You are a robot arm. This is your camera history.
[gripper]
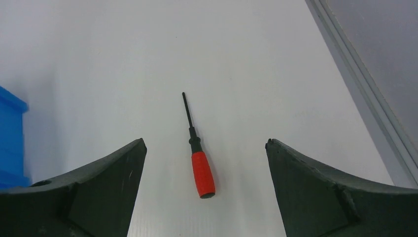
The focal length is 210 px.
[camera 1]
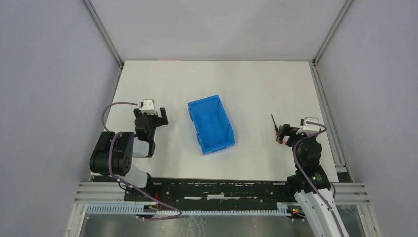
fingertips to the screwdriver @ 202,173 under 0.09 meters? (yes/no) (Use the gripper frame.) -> no
